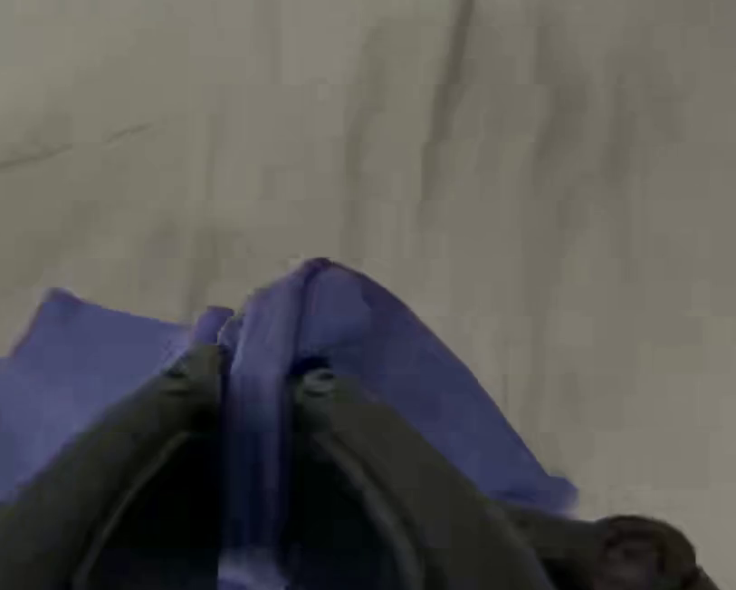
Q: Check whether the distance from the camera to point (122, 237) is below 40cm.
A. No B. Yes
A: B. Yes
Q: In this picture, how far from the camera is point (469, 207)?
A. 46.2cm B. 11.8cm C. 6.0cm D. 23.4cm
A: D. 23.4cm
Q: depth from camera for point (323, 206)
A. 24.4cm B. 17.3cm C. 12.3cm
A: A. 24.4cm
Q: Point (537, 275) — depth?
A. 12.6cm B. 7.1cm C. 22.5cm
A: C. 22.5cm
